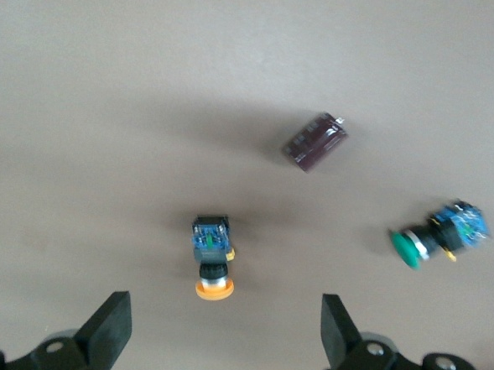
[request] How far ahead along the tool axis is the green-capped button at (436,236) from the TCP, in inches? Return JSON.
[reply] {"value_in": 5.6}
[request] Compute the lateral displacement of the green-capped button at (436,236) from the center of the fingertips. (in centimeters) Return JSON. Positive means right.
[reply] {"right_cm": 19.1}
